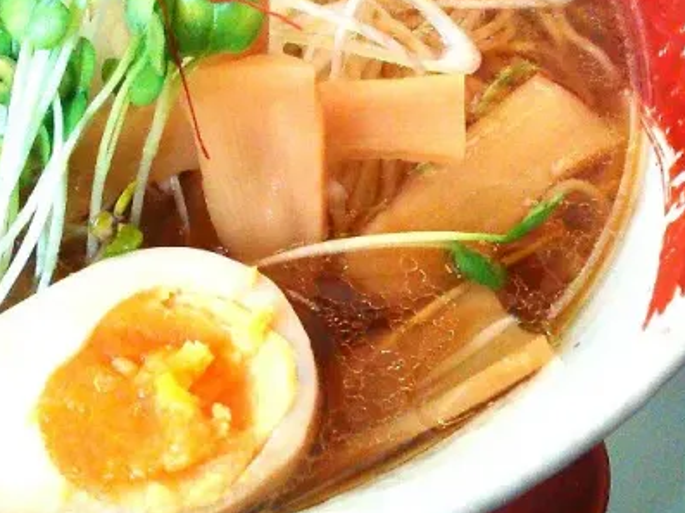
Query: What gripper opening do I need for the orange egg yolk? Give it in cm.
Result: 2.8 cm
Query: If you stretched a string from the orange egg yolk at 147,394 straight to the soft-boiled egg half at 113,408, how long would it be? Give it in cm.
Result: 0.5 cm
